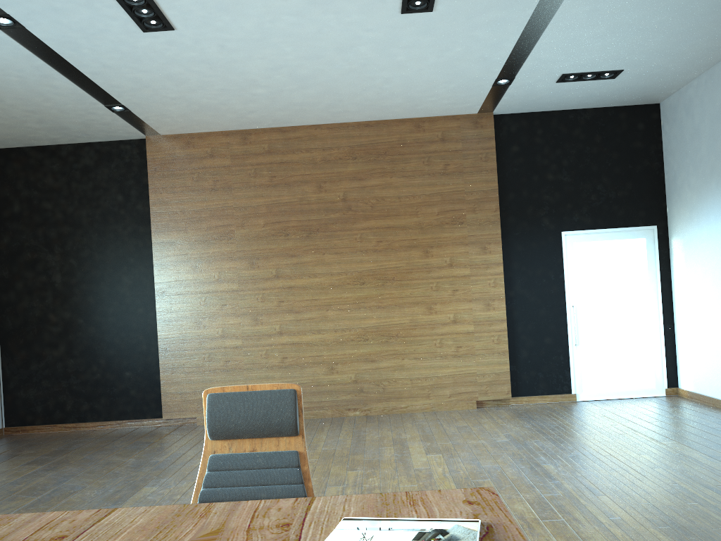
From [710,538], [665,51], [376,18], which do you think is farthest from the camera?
[665,51]

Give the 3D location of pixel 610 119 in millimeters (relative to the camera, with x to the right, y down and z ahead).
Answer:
(3185, -2288, 7936)

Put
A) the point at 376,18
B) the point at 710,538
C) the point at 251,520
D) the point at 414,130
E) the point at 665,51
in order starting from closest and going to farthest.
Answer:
1. the point at 251,520
2. the point at 710,538
3. the point at 376,18
4. the point at 665,51
5. the point at 414,130

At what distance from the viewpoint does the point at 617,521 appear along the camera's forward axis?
3776mm

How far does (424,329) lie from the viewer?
7871mm

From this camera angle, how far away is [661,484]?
14.5ft

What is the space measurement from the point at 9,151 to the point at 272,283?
384cm

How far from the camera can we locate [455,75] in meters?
6.48

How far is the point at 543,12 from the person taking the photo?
5147mm

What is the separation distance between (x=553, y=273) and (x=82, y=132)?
6.12 metres

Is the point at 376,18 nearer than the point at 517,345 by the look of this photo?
Yes

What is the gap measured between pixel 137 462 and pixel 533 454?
3753mm

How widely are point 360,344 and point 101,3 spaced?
470cm

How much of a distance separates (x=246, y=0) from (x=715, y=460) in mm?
5066

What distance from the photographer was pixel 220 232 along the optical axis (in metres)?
7.93

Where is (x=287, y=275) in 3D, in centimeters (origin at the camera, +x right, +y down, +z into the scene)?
(-92, -30, 791)

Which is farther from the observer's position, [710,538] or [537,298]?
[537,298]

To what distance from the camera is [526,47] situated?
19.2ft

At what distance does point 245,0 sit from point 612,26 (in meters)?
3.21

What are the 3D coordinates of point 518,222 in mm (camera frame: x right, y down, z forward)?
(2016, -974, 7957)

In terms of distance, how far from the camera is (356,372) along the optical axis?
789 cm

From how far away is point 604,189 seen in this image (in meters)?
7.93

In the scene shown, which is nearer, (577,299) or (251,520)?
(251,520)
